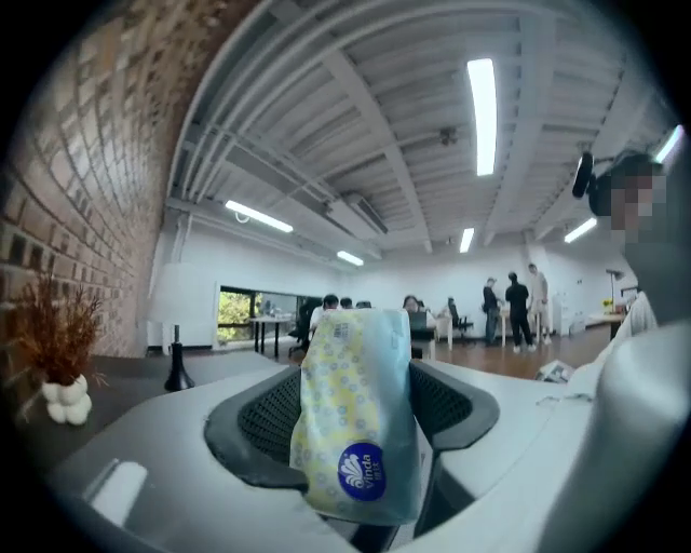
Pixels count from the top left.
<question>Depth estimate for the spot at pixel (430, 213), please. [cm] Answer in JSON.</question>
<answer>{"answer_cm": 304.9}</answer>
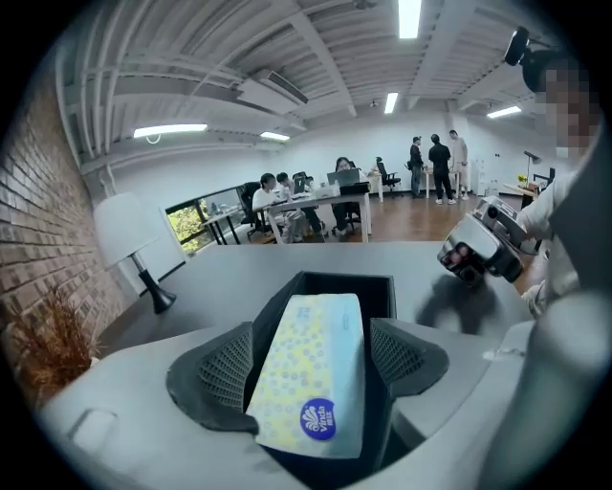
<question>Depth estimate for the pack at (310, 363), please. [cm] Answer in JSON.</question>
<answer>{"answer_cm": 8.6}</answer>
